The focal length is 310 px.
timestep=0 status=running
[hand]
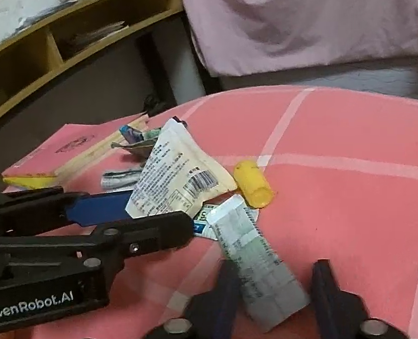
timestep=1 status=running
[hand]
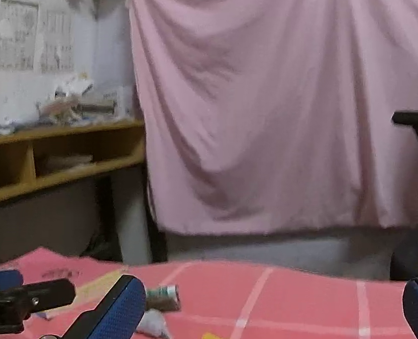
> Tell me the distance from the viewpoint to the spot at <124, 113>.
1.149 m
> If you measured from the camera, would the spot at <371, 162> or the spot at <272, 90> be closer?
the spot at <371, 162>
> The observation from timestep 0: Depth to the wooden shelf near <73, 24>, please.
0.797 m
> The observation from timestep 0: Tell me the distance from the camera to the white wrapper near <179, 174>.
0.175 m
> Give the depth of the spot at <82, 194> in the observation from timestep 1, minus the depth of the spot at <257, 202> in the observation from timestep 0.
1.139 m
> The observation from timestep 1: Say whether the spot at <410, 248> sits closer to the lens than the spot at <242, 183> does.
yes
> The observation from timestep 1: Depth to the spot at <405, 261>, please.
0.355 m
